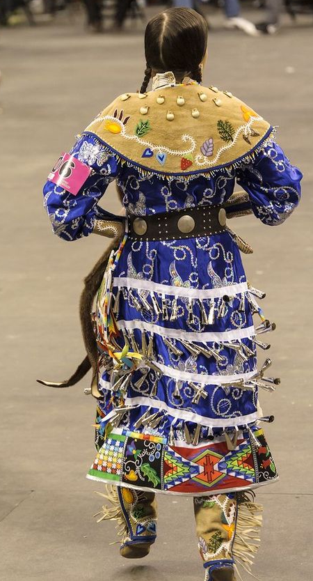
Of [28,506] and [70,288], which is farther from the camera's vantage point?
[70,288]

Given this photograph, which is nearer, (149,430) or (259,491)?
(149,430)

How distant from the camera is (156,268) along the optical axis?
11.9 ft

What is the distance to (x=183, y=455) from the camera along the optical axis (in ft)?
11.7

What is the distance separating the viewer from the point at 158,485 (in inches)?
141

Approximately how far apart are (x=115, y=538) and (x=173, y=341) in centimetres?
91

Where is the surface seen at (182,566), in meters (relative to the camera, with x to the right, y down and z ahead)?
(0.08, 0.86, 3.93)

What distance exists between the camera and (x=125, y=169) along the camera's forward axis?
3581mm

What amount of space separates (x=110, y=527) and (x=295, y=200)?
53.4 inches

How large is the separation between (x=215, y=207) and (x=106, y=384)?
24.4 inches

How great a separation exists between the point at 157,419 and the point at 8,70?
13.2 meters

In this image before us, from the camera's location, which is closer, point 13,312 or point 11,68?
point 13,312

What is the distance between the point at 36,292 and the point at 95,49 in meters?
11.7

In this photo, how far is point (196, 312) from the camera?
3584 mm

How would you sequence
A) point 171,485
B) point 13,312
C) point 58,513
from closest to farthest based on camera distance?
point 171,485, point 58,513, point 13,312

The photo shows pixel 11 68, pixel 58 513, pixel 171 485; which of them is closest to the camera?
pixel 171 485

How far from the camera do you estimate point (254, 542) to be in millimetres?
3958

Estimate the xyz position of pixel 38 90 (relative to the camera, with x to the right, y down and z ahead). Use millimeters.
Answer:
(-1366, -2317, 14462)

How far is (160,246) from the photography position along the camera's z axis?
361 cm

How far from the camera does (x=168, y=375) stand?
3.59 metres

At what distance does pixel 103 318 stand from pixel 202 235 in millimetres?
395

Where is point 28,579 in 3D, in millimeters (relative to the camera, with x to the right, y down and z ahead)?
(-395, 894, 3864)

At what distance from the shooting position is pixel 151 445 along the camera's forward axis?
3599 mm
